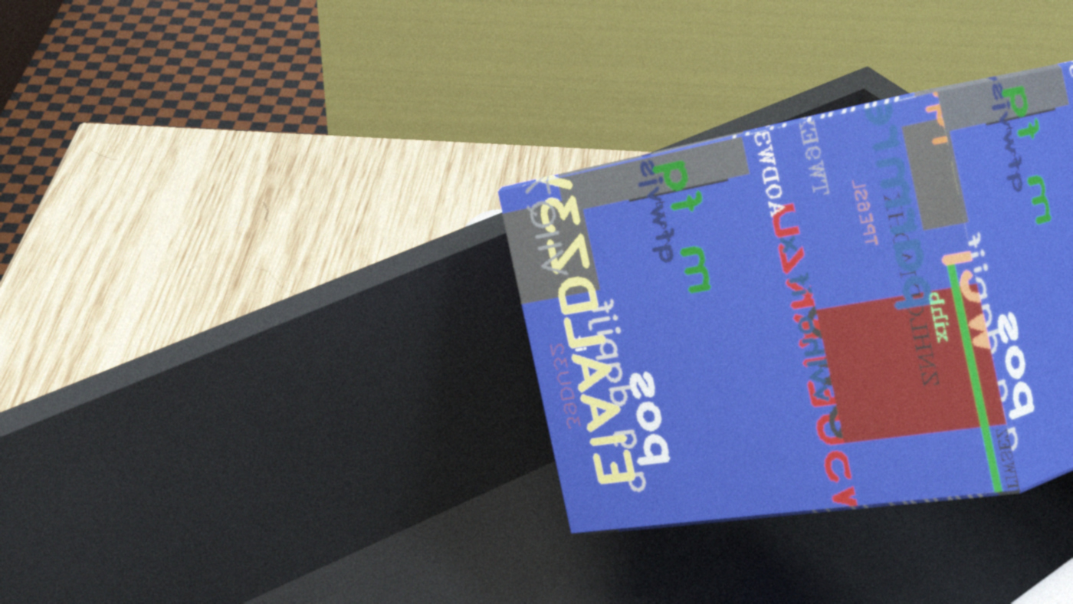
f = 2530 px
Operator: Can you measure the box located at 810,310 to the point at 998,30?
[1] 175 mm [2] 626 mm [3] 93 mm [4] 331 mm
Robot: 2
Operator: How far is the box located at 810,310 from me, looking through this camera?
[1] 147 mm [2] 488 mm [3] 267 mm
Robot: 2
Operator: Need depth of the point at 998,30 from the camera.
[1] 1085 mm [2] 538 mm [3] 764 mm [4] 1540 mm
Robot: 1
